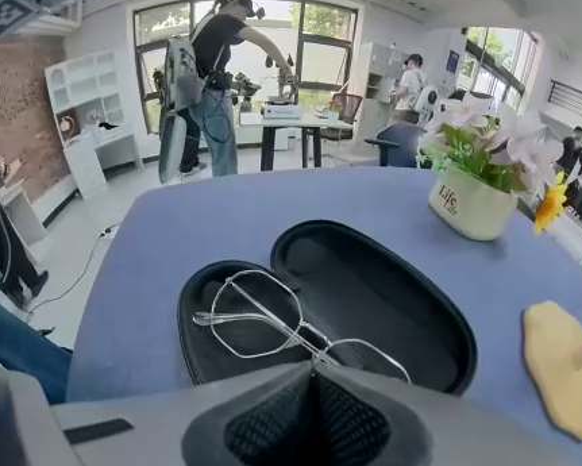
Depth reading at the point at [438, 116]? 0.7 ft
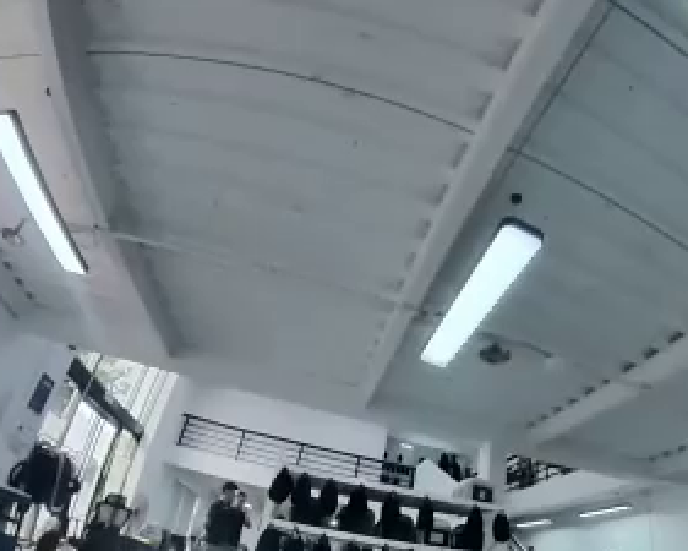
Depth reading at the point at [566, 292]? 6.8 ft
